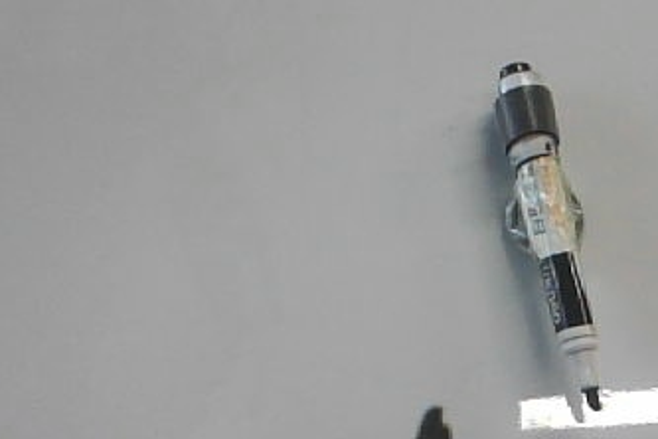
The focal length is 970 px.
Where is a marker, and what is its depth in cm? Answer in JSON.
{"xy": [544, 212], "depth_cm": 36.1}
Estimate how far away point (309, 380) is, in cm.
38.0
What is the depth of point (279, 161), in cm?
40.1
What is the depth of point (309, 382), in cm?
38.0
